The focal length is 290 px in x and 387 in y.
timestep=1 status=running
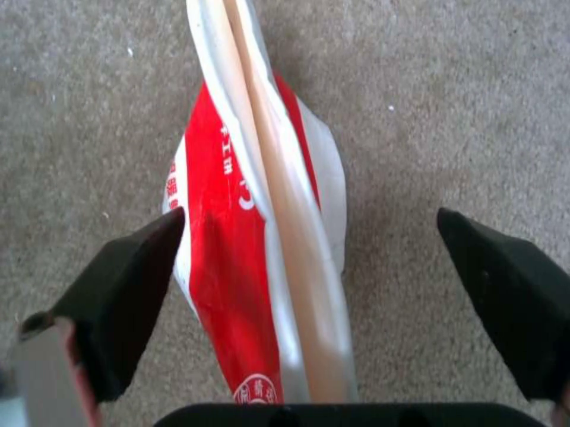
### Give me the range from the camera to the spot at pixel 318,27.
roughly 174 millimetres

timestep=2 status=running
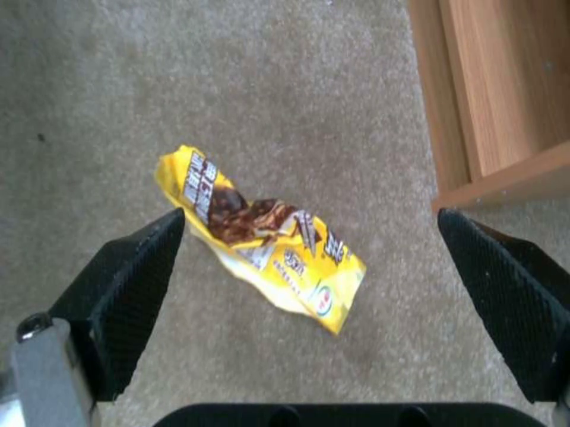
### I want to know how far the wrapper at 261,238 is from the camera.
roughly 247 millimetres

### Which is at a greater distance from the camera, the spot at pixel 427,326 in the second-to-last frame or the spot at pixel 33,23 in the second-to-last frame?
the spot at pixel 33,23 in the second-to-last frame

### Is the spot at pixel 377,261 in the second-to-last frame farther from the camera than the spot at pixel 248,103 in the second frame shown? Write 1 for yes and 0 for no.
0

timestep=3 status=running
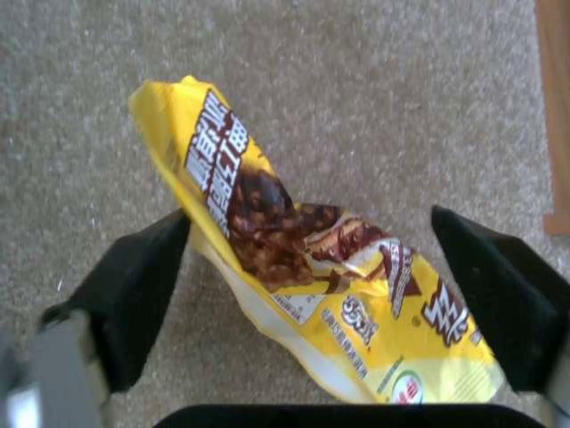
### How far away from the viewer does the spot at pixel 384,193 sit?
roughly 189 millimetres

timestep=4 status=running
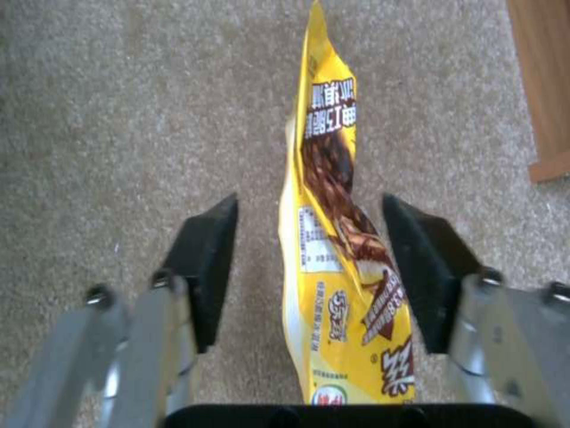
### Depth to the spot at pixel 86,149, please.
roughly 179 millimetres

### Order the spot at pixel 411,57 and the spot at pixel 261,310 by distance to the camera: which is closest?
the spot at pixel 261,310

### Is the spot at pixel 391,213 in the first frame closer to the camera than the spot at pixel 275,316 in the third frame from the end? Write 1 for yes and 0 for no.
1

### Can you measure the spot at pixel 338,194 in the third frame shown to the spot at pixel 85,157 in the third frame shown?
roughly 136 millimetres

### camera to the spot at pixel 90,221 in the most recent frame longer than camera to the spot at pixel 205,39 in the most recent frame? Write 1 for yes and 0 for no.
0

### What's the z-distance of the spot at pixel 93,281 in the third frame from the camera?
roughly 77 millimetres

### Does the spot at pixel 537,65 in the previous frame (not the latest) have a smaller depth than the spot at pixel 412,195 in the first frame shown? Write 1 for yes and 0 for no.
0

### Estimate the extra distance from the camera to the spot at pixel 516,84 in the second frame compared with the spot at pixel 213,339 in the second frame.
roughly 49 millimetres

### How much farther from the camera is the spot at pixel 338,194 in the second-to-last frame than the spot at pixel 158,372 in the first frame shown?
38 millimetres

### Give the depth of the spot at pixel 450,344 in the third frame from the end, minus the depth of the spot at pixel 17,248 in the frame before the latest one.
191 millimetres

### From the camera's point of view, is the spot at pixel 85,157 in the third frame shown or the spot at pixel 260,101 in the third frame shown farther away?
the spot at pixel 260,101 in the third frame shown

